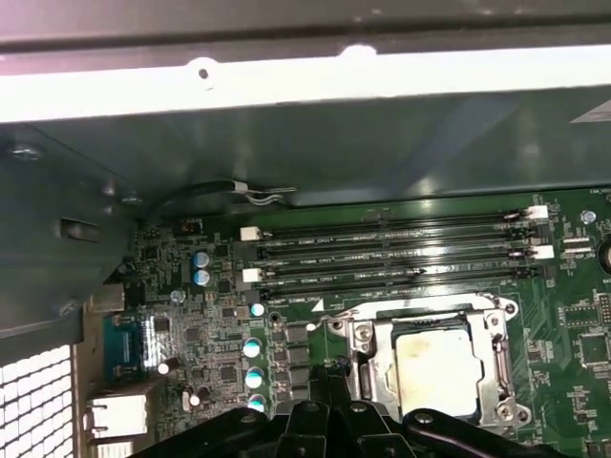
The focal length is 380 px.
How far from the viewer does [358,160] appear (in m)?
0.14

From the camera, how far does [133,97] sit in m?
0.06

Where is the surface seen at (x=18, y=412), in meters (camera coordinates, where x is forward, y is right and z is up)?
(0.128, -0.097, -0.061)

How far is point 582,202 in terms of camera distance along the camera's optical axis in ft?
0.70

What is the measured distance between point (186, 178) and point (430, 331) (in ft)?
0.46

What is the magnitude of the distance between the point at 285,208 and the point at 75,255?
4.28 inches

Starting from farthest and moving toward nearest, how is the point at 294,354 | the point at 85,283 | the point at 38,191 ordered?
1. the point at 294,354
2. the point at 85,283
3. the point at 38,191

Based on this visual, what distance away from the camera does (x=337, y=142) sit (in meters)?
0.12

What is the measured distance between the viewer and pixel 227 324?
0.20 meters

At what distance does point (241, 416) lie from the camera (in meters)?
0.11

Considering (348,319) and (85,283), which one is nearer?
(85,283)

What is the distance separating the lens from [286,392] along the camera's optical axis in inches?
7.70

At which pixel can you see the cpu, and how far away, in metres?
[440,370], 0.193 metres

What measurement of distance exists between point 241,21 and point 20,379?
141mm

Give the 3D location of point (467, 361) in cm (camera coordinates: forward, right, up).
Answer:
(19.5, 8.4, -6.6)

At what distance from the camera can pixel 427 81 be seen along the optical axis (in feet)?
0.19

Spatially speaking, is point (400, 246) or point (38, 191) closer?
point (38, 191)
